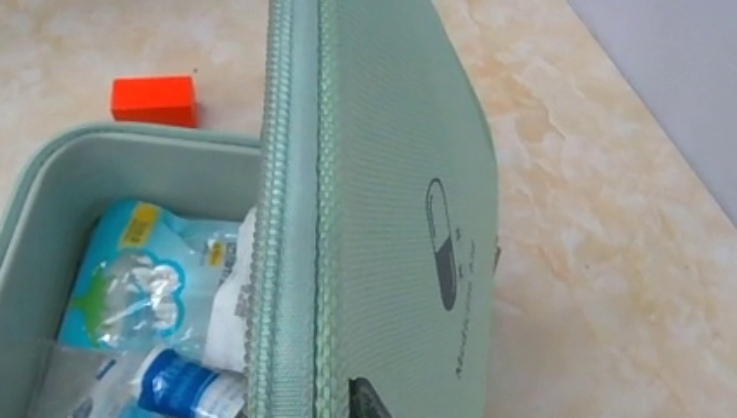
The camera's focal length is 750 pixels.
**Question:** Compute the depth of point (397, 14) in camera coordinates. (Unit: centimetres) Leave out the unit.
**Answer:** 19.8

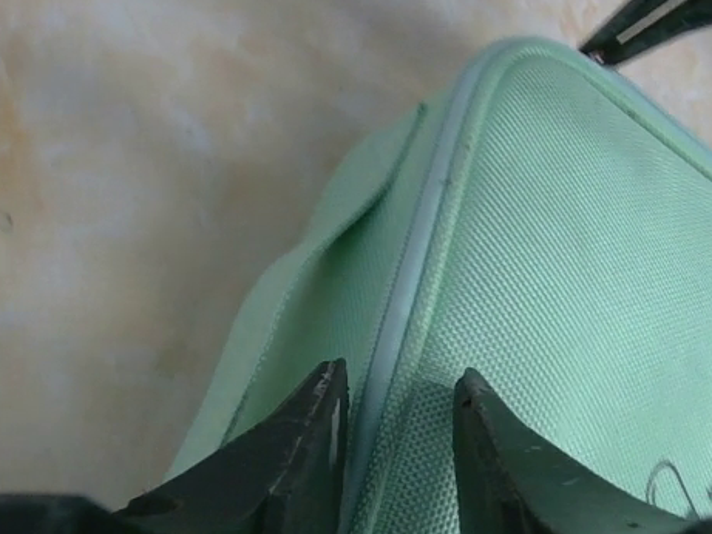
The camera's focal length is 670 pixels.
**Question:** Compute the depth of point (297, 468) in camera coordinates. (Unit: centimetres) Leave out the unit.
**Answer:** 8.8

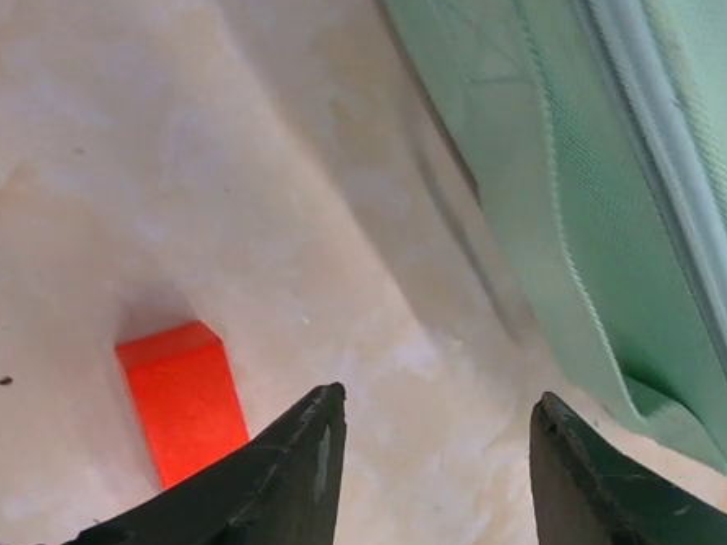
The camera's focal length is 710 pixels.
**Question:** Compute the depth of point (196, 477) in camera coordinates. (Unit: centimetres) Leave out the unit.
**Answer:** 9.7

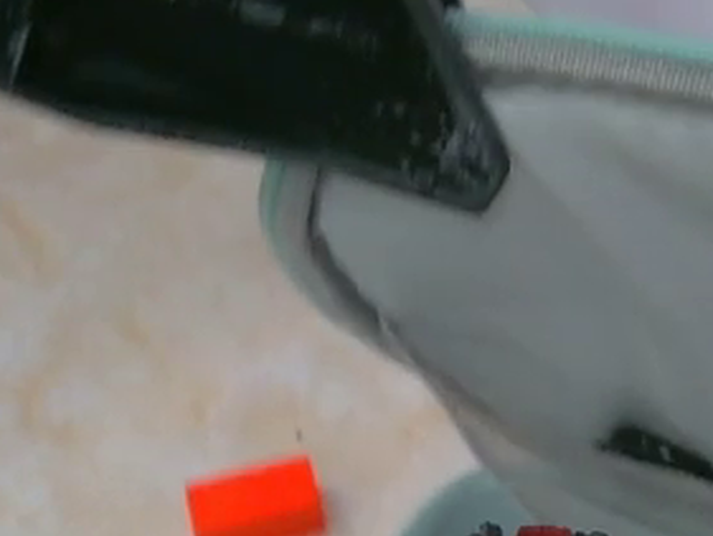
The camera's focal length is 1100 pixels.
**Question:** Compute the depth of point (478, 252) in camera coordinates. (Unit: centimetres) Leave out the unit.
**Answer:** 21.2

